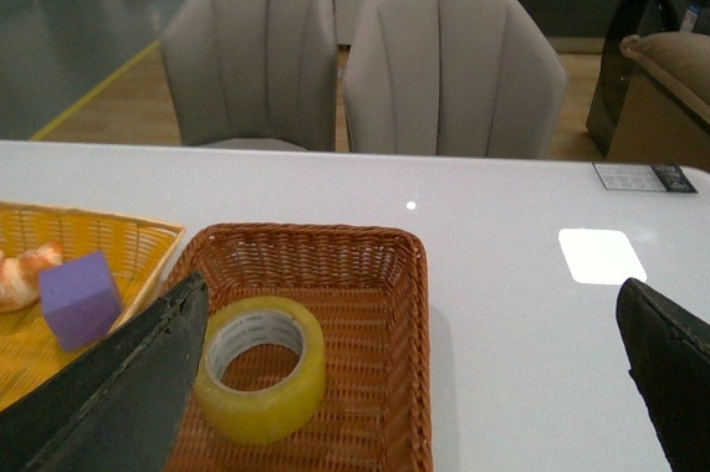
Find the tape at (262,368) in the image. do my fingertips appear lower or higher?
higher

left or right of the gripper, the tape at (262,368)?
left

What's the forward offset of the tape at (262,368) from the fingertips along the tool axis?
~23.7 cm

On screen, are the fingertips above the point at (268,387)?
yes

